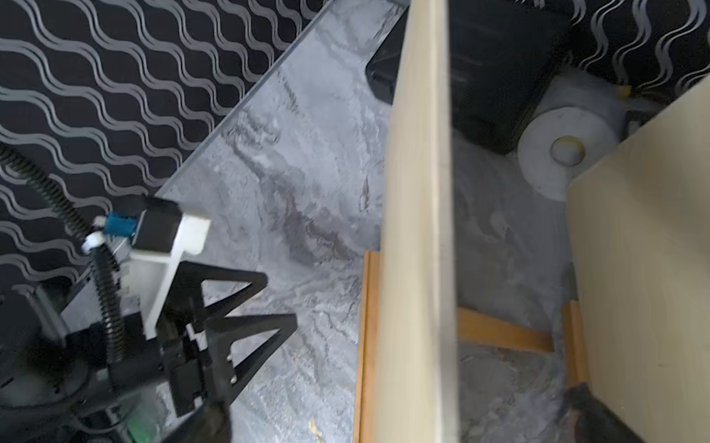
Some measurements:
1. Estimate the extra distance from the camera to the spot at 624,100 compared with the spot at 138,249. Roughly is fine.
About 7 in
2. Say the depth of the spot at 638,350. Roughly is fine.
About 11 in
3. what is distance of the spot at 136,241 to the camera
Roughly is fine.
About 11 in
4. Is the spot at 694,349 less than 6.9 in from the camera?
No
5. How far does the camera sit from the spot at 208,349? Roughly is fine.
About 12 in
